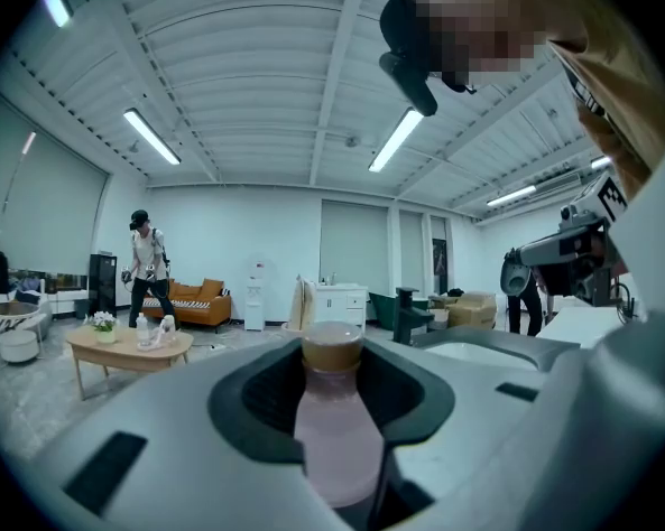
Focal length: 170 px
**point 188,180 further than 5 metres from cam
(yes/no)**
No.

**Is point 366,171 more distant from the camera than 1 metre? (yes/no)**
Yes.

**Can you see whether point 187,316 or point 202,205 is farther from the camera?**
point 202,205

